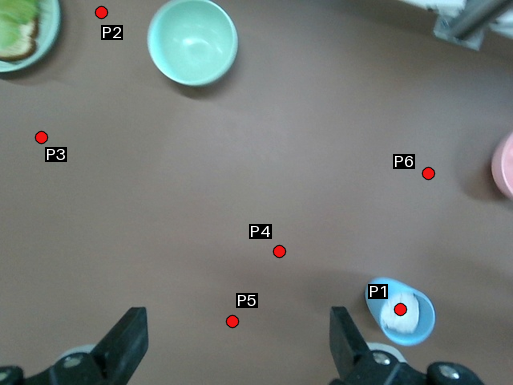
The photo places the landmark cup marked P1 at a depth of 48.2 centimeters.
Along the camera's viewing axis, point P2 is 52.9 centimeters out.
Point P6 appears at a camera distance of 52.8 centimeters.
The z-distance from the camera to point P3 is 53.7 centimeters.
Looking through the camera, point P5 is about 54.0 centimeters away.
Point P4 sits 53.6 centimeters from the camera.
